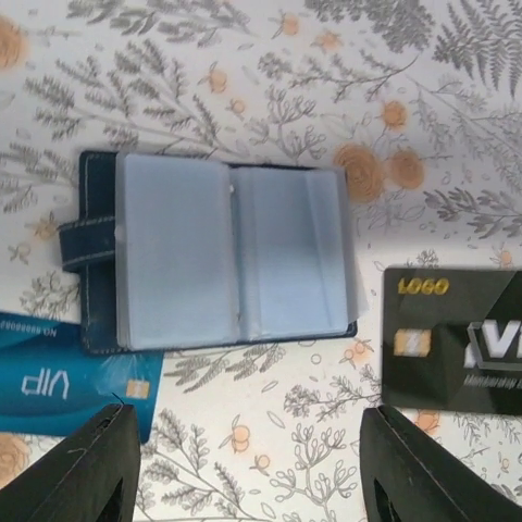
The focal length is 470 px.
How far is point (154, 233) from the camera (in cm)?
22.9
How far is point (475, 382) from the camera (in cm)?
15.8
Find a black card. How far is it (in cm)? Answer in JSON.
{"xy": [489, 331], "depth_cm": 15.2}
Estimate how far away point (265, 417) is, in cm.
26.0
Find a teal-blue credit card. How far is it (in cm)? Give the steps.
Position in the image: (40, 386)
Edge pixels: (54, 435), (73, 324)
Size in pixels = √((73 − 54)² + (435 − 324)²) = 113 px
Real size ≈ 5.3 cm
Distance = focal length × real size / size in pixels = 470 × 5.3 / 113 = 22.0 cm
